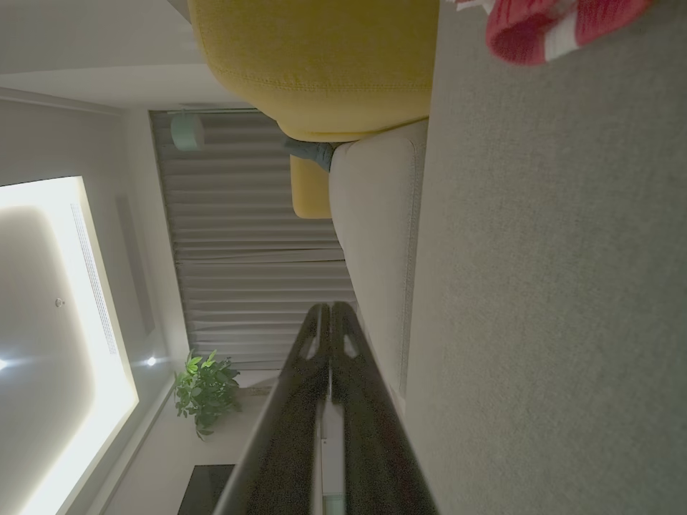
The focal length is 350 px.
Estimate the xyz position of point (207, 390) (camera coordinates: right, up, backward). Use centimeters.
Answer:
(-140.5, -136.7, -346.6)

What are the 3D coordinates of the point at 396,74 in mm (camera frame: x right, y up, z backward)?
(71, 250, -504)

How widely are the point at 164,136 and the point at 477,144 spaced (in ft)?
12.874

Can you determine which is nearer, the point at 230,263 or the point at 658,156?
the point at 658,156

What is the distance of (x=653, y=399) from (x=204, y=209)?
3.982 meters

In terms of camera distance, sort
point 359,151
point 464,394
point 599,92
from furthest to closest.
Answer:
point 359,151 > point 464,394 > point 599,92

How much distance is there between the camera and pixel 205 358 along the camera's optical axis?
395.2 centimetres

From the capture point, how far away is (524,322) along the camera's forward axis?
0.195 meters

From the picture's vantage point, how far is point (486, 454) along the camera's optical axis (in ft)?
0.771

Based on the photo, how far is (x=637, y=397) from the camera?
0.430 ft

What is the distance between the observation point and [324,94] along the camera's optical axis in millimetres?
523

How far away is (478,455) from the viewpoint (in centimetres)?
24.5

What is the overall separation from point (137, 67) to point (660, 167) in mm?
2083

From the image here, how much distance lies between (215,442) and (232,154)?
2.834 m

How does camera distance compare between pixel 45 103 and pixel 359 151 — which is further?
pixel 45 103

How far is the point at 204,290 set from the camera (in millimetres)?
3901

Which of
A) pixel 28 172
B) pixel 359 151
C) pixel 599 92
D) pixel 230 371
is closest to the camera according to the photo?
pixel 599 92

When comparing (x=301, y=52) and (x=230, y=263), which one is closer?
(x=301, y=52)

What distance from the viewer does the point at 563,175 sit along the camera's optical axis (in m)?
0.170

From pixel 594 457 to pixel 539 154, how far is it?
0.146 metres

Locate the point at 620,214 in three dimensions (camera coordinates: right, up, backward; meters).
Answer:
(0.108, 0.017, -0.141)

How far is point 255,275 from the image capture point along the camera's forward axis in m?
3.940

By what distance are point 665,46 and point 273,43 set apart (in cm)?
45.1
